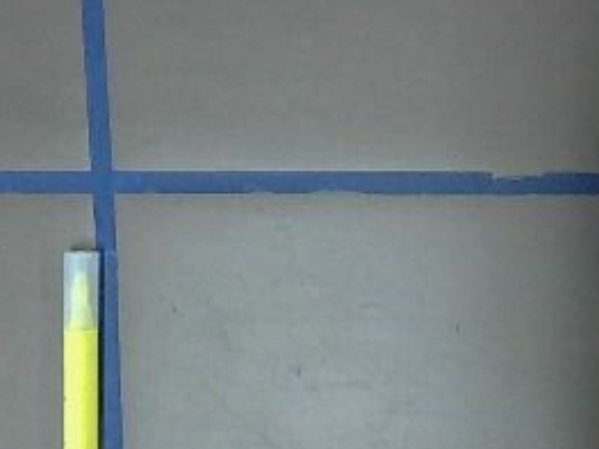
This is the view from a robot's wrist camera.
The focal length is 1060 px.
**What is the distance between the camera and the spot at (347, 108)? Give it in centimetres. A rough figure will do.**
about 47 centimetres

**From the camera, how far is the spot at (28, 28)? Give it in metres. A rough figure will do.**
about 0.50 metres

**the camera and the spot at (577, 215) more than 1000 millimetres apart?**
no

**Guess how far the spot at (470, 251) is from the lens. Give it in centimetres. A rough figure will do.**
about 47 centimetres

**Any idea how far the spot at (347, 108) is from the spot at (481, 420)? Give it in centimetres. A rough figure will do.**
about 15 centimetres

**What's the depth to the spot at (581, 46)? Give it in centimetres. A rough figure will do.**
about 45 centimetres

